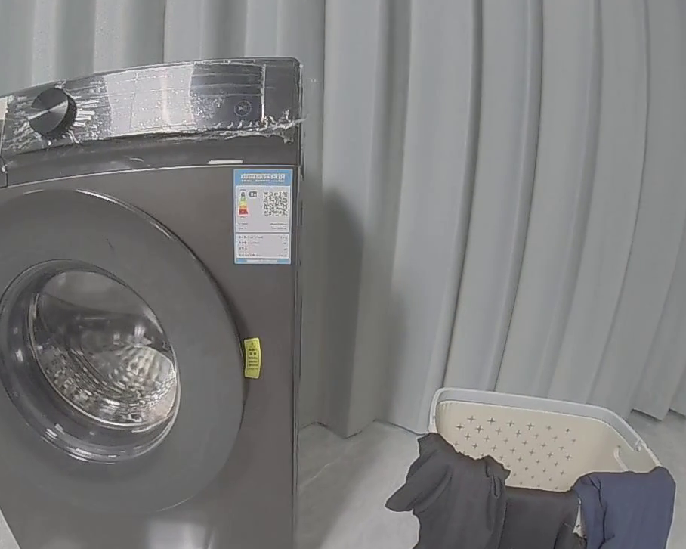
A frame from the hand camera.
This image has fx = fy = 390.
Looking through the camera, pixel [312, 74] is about 0.95 meters away.
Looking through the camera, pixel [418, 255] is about 1.07 meters away.
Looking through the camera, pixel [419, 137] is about 1.03 meters away.
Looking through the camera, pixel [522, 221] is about 1.05 meters away.
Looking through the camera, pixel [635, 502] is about 0.41 meters away.
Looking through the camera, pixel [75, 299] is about 0.51 meters away.
